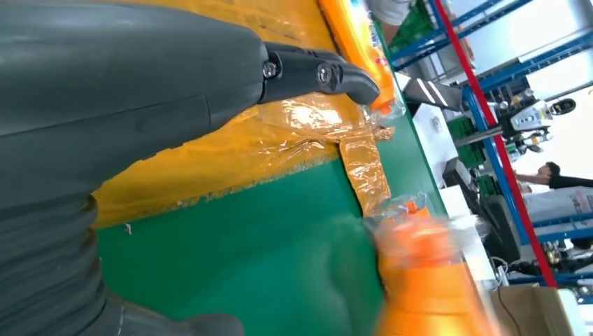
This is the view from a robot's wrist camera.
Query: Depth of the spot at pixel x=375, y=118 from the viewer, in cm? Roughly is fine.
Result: 54
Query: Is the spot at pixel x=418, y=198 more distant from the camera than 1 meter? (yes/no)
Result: no
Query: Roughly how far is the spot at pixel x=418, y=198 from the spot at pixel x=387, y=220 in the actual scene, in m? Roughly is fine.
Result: 0.12
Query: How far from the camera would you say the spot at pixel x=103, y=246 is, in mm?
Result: 169
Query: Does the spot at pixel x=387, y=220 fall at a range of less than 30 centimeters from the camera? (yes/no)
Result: no
